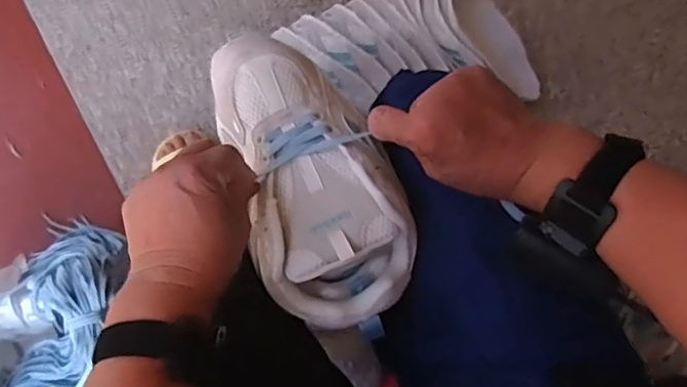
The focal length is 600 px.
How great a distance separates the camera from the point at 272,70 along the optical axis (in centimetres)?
44.4

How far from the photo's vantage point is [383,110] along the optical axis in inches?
15.74

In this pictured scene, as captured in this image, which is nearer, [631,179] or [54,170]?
[631,179]

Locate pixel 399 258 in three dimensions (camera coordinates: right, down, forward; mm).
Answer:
(40, 47, 430)

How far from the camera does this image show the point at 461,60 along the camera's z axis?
90.3 cm

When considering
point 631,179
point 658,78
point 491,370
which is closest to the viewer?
point 631,179

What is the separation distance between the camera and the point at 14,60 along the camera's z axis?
98.1 centimetres

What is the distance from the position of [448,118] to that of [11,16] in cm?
94.9

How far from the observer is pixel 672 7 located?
3.469 feet

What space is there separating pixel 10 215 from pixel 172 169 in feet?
2.138

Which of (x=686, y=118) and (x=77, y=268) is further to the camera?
(x=686, y=118)

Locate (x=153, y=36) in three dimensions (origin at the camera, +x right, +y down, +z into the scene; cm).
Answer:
(-32.9, -27.1, 101.4)

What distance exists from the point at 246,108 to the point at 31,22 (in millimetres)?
772

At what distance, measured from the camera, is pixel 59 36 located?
1001mm

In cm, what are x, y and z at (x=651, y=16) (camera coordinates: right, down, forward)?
(52.3, -30.0, 104.3)

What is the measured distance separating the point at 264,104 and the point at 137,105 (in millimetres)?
598

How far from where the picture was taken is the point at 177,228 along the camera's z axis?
1.146ft

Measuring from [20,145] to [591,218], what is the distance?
0.863 metres

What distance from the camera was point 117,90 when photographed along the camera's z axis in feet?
3.185

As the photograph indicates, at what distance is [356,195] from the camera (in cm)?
40.5

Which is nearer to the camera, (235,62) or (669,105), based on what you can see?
(235,62)

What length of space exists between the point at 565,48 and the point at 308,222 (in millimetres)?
783

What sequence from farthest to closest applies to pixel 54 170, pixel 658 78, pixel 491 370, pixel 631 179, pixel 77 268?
pixel 658 78
pixel 54 170
pixel 77 268
pixel 491 370
pixel 631 179
